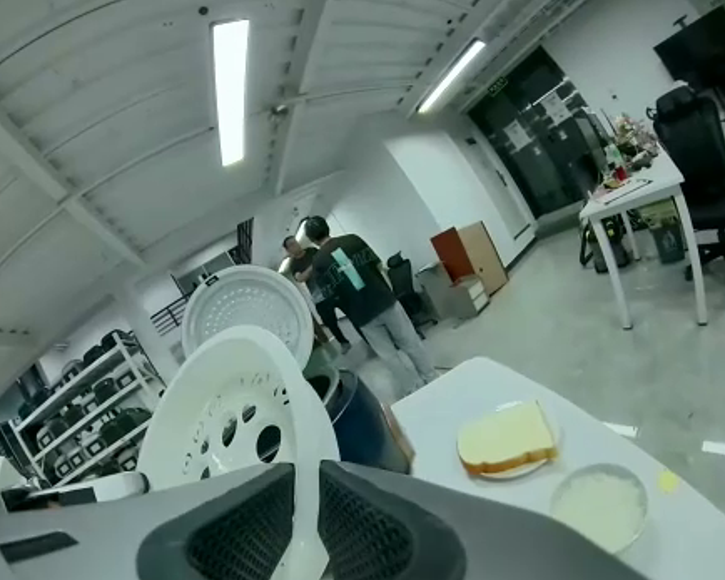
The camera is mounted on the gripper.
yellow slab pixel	[508, 442]
